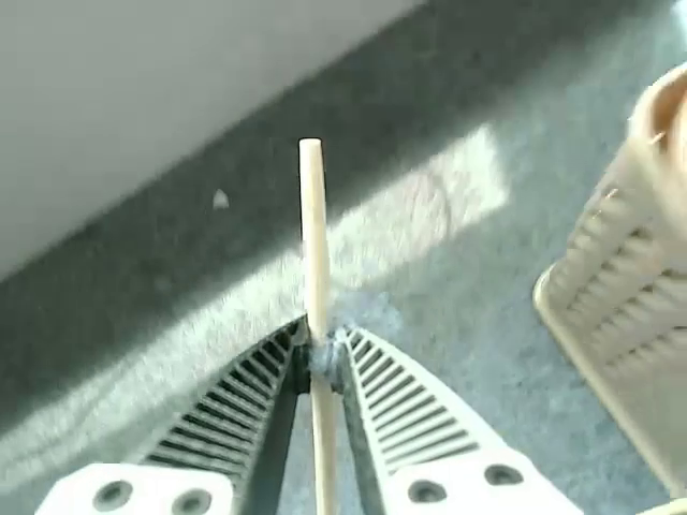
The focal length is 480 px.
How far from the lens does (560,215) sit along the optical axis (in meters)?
0.292

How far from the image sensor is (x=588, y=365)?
26.0cm

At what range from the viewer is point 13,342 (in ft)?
1.131

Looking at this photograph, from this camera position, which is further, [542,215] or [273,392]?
[542,215]

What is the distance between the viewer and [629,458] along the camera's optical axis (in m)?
0.245

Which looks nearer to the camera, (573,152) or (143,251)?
(573,152)

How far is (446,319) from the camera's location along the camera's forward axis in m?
0.287

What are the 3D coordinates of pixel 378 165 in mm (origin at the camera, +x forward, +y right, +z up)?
(327, 24, 62)

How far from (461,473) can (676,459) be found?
0.230 metres

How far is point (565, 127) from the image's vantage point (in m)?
0.308

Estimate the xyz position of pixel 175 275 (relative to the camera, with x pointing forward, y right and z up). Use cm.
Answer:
(33.4, -11.6, -1.2)

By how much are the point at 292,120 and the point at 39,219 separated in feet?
0.619

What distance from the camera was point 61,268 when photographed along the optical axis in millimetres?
356

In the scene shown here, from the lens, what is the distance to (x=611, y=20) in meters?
0.323

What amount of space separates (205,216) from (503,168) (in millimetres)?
204

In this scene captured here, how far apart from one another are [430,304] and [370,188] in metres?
0.088

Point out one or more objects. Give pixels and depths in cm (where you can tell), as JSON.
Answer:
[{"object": "single chopstick", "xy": [312, 237]}, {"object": "bench", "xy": [408, 247], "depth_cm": 30.6}]

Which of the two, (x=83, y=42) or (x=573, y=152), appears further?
(x=573, y=152)
